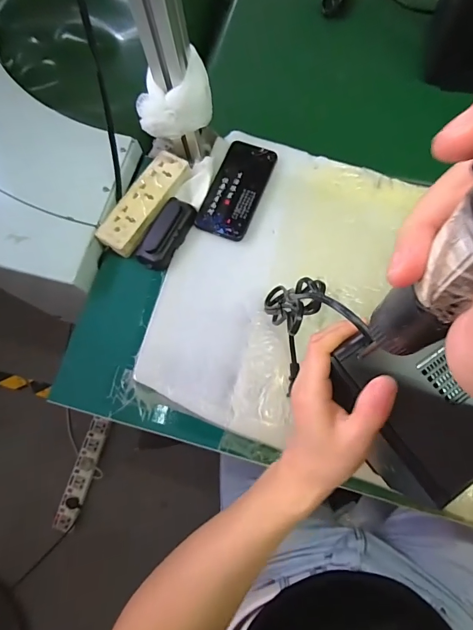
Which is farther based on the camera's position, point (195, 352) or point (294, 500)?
point (195, 352)

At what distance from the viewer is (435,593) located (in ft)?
1.60

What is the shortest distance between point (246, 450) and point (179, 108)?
43.3cm

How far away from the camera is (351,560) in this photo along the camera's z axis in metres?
0.49

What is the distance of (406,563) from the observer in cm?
51.2

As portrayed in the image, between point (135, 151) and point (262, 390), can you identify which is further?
point (135, 151)

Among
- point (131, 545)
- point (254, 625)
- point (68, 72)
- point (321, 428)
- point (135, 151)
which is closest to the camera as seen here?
point (321, 428)

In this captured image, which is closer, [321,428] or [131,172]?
[321,428]

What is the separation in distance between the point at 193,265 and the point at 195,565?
14.03 inches

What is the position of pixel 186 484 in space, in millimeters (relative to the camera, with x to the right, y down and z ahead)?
(-154, 526, 1181)

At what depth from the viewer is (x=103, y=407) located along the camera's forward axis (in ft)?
1.62

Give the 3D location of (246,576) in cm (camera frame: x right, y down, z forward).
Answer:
(0.8, 22.7, 33.0)

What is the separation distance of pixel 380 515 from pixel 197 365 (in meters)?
0.43

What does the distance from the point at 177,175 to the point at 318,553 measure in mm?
566

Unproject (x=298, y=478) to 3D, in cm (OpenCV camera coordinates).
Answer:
(5.0, 13.2, 30.7)

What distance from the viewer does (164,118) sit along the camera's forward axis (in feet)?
1.56

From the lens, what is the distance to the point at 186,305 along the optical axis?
52.4cm

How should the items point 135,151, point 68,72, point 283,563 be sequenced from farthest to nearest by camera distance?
1. point 68,72
2. point 135,151
3. point 283,563

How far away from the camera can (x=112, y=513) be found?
3.766 ft

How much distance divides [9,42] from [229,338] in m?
0.71

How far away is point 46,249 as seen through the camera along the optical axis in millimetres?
528

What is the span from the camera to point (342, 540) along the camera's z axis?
53.3 cm

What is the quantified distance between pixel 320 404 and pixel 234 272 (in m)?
0.27
